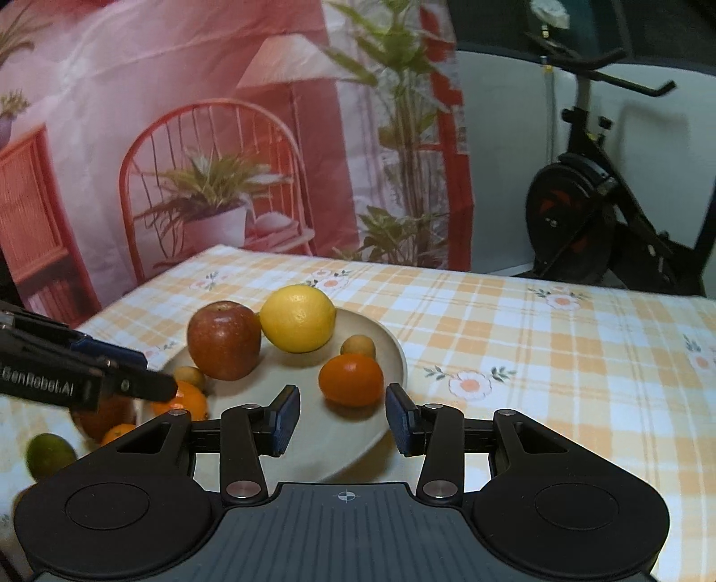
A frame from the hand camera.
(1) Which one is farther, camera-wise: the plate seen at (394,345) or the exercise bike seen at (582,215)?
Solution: The exercise bike.
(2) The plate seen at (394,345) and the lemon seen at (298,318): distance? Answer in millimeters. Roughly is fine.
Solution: 75 mm.
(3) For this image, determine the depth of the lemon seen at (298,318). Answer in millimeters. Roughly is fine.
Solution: 252 mm.
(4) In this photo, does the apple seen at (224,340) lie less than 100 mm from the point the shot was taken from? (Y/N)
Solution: N.
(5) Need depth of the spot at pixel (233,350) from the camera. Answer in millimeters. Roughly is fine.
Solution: 235 mm.
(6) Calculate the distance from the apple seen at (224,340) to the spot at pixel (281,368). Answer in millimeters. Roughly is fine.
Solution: 55 mm.
